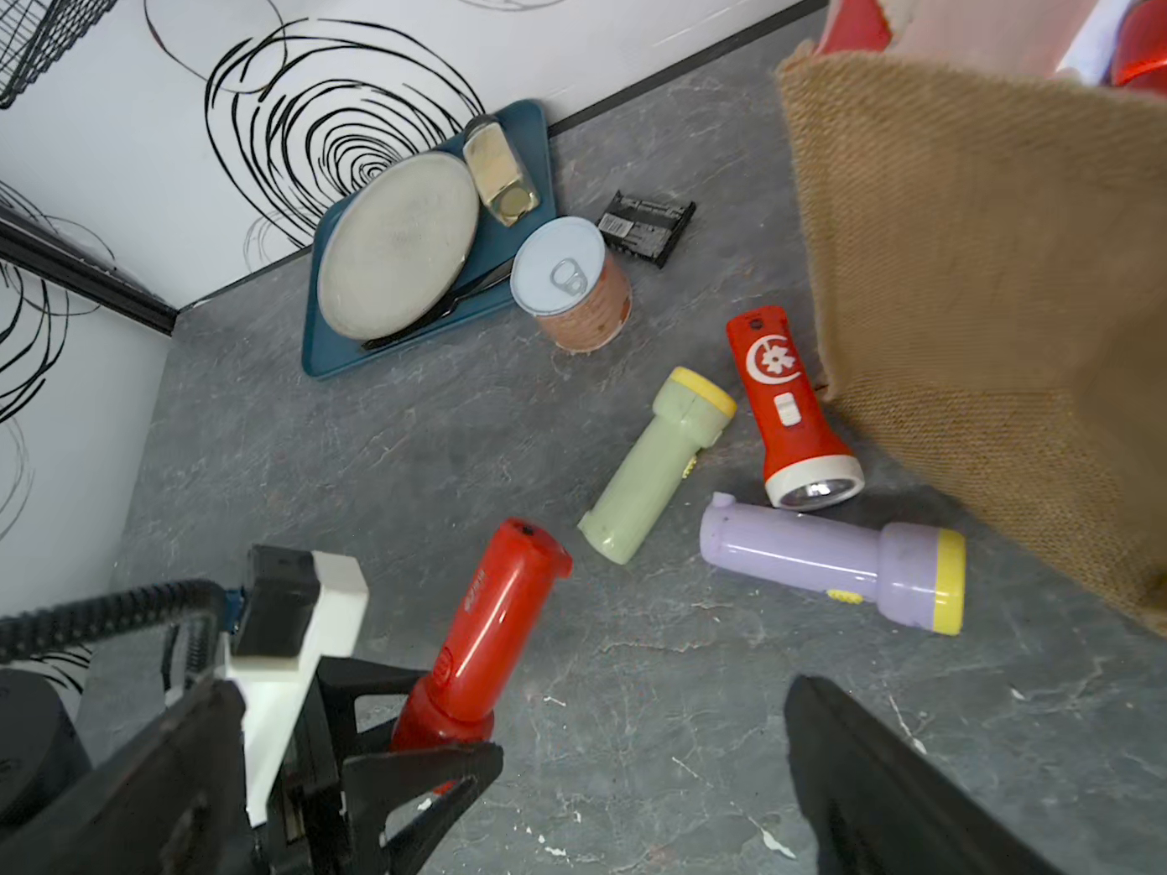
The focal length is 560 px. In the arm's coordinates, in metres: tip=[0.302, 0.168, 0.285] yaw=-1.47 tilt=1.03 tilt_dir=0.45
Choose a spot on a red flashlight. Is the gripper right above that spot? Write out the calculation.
Red flashlight: at (446, 715)
Where the gripper would land: (767, 700)
Error right in the image ≈ -0.125 m
Error up in the image ≈ -0.006 m
Image right, in the arm's axes = (cos(yaw), sin(yaw)) = (cos(-1.47), sin(-1.47)) = (0.101, -0.995)
Image up, in the arm's axes = (-sin(yaw), cos(yaw)) = (0.995, 0.101)
Move = error right × image right + error up × image up = -0.125 × (0.101, -0.995) + (-0.006) × (0.995, 0.101) = (-0.019, 0.124) m
Target = tip + move = (0.302, 0.168) + (-0.019, 0.124) = (0.283, 0.292) m
Distance to move = √((-0.019)² + 0.124²) = 0.125 m
Lined up (within 0.02 m)? 0.125 ≥ 0.02, so no
